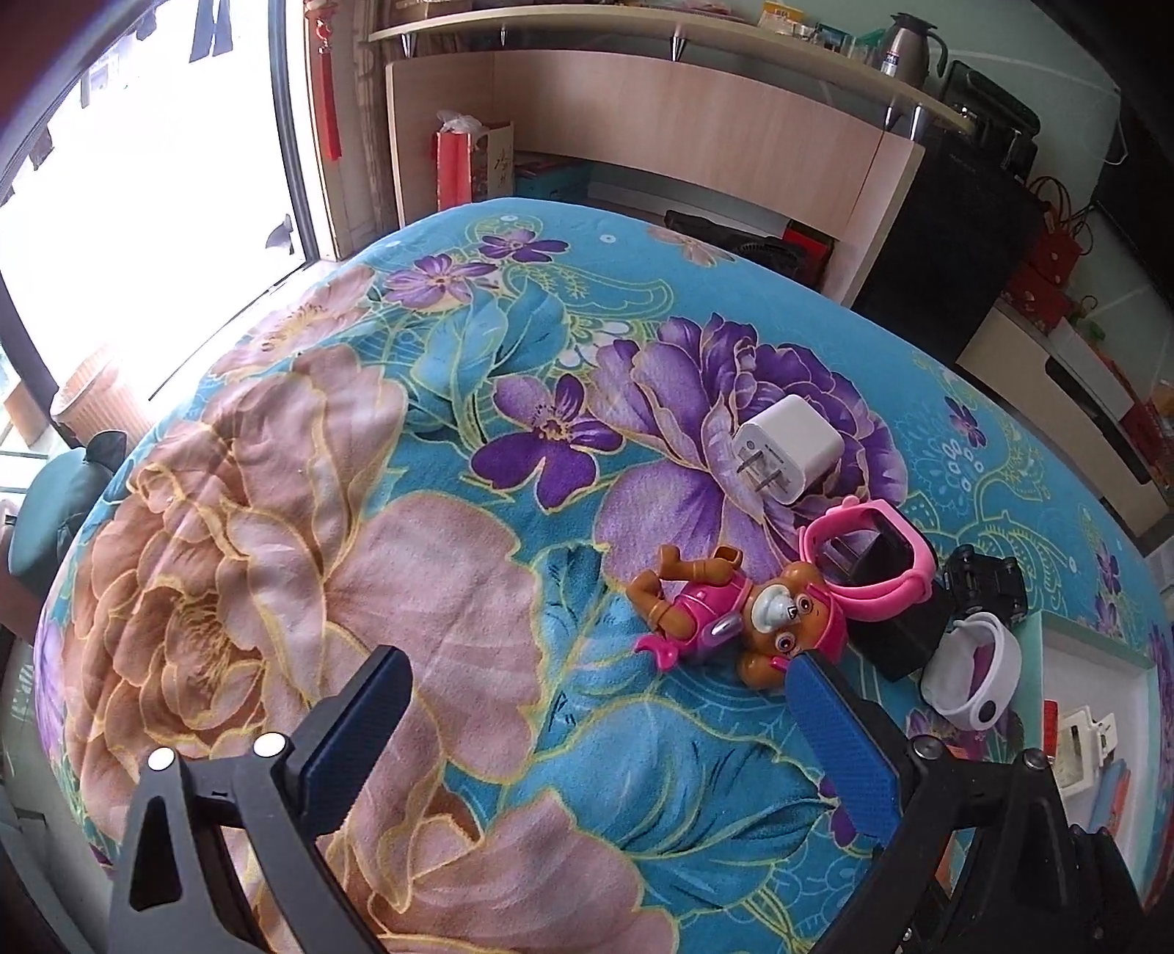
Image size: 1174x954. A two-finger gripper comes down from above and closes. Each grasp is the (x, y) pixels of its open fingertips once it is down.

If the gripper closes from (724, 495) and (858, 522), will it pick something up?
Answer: No

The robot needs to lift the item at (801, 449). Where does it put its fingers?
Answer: [[721, 435], [845, 465]]

